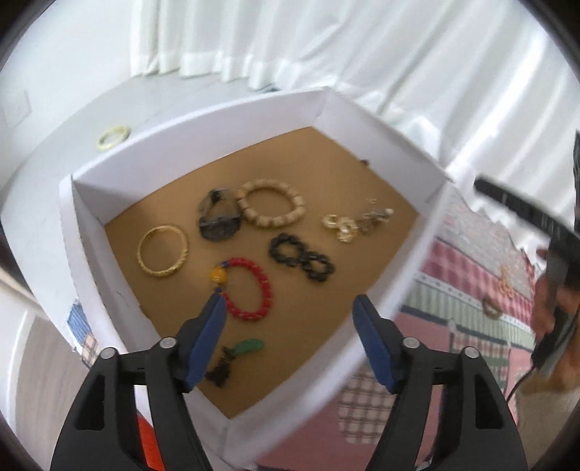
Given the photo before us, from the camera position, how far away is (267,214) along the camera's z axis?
11.53 inches

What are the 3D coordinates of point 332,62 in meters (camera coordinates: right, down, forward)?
(0.112, -0.450, 0.429)

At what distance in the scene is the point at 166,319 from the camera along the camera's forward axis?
0.650ft

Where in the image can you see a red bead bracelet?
(250,288)

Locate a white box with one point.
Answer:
(87, 225)

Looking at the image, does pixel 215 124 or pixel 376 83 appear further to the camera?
pixel 376 83

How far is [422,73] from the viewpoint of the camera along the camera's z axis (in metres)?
0.350

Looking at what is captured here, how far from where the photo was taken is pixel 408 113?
47.0 cm

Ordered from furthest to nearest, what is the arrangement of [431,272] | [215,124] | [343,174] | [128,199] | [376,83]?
[376,83] > [343,174] > [431,272] > [215,124] > [128,199]

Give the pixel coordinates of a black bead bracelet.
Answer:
[301, 257]

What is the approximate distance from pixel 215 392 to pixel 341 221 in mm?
256

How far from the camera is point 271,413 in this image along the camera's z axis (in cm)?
11.6

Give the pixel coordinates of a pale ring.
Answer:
(114, 137)

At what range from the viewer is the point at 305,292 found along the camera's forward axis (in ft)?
0.815

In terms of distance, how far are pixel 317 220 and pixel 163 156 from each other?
0.742ft

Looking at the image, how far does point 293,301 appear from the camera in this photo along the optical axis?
240 mm

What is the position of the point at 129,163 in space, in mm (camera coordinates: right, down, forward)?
(-188, -91, 205)

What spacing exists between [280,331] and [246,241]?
112mm

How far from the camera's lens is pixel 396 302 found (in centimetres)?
15.8

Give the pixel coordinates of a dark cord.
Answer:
(221,372)

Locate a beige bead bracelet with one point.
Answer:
(271,207)

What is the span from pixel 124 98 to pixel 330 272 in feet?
2.352

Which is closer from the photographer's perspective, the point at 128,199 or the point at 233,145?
the point at 128,199
